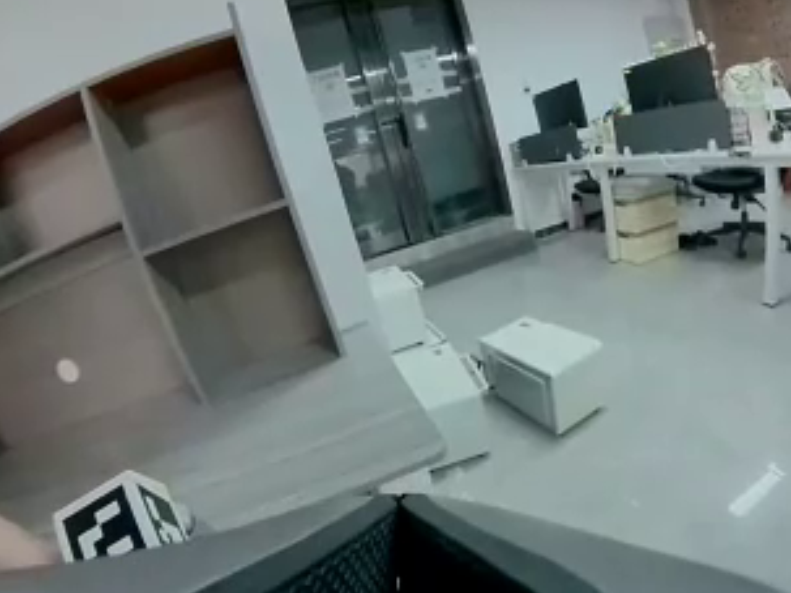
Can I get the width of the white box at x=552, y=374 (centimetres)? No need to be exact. 35
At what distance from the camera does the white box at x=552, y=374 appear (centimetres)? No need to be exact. 121
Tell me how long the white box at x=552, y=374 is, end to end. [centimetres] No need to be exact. 49
